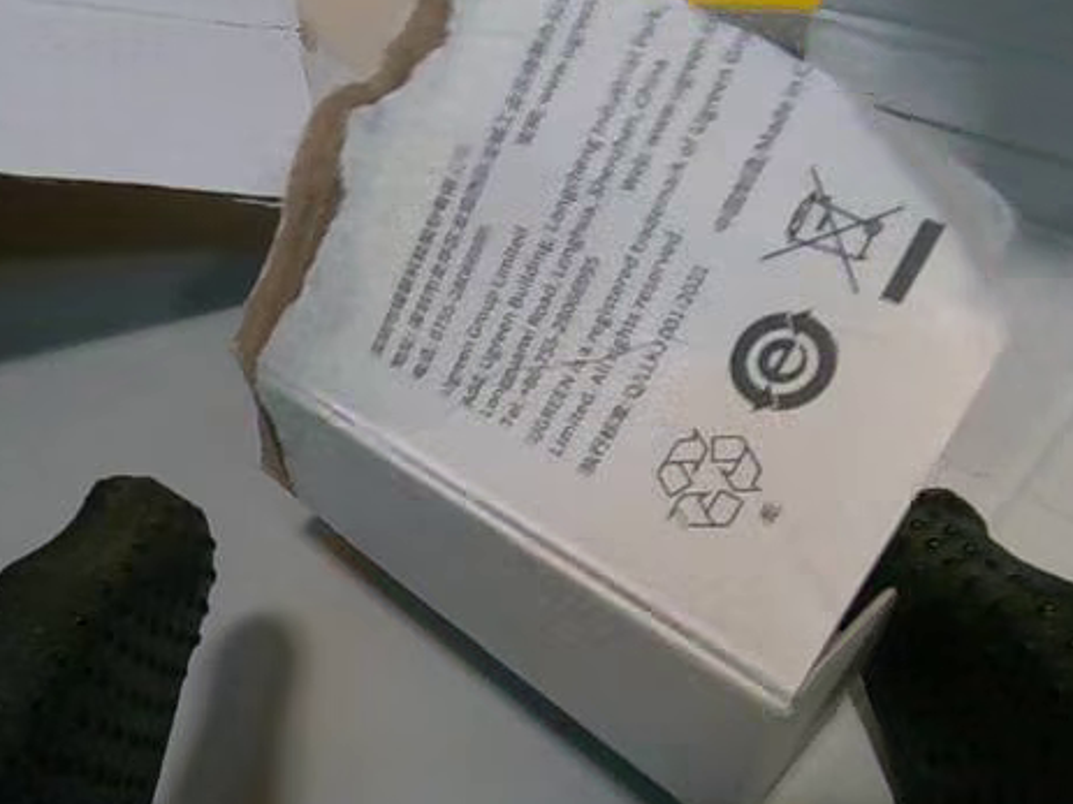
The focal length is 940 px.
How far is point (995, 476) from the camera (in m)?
0.115
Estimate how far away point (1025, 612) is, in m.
0.071
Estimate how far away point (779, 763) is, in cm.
8.1
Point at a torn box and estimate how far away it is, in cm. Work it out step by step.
Position in the image: (629, 351)
Endpoints: (300, 149), (895, 530)
Apparent size = √((895 - 300)² + (530 - 149)²) = 707 px
True size ≈ 6.1 cm
Distance = focal length · true size / apparent size = 940 · 6.1 / 707 = 8.1 cm
